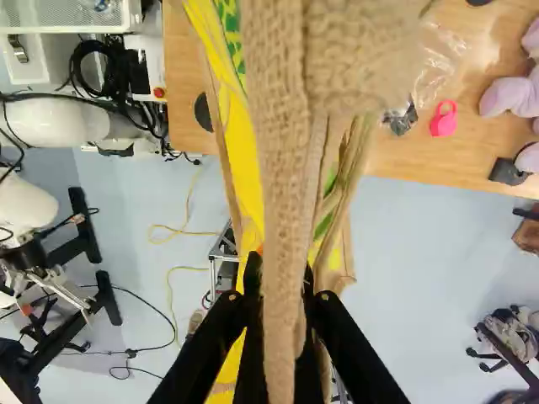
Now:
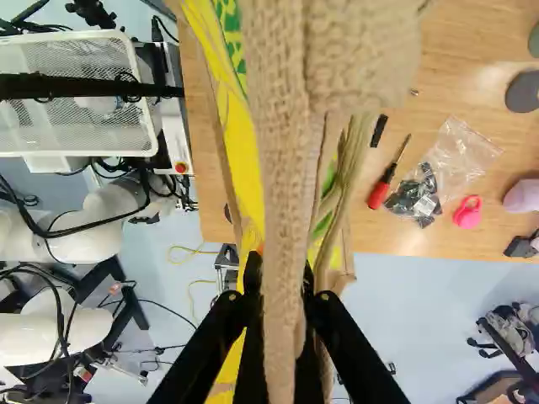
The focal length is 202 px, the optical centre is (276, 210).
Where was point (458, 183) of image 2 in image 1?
[430, 86]
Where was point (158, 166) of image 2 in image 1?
[137, 90]
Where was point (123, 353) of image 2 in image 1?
[91, 354]
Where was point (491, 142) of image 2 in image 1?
[458, 37]
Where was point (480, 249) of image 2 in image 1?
[462, 172]
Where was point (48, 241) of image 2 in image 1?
[7, 108]
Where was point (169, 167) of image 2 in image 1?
[148, 92]
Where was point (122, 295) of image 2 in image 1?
[96, 281]
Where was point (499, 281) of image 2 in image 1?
[495, 278]
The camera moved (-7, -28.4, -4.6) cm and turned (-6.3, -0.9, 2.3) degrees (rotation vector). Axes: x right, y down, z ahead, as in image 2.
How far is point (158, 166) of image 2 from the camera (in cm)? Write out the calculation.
Same point in image 1: (137, 90)
Lens distortion: small
With the camera's turn undone = (137, 90) rotated by (6.3, 0.9, -2.3) degrees = (126, 66)
Disparity in y = 66 − 166 = -100 px
Pixels from centre = 66 − 210 = -144 px
Depth = (focal length × move down − pixels from centre × move ahead) / disparity = (202 × (-28.4) − (-144) × (-4.6)) / (-100) = (-5736.8 − 662.4) / (-100) = -6399.2 / (-100) = 64.0 cm
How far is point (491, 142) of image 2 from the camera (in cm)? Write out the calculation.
Same point in image 1: (458, 37)
Lens distortion: too large to triangulate
Depth by eye ≈ 40.7 cm
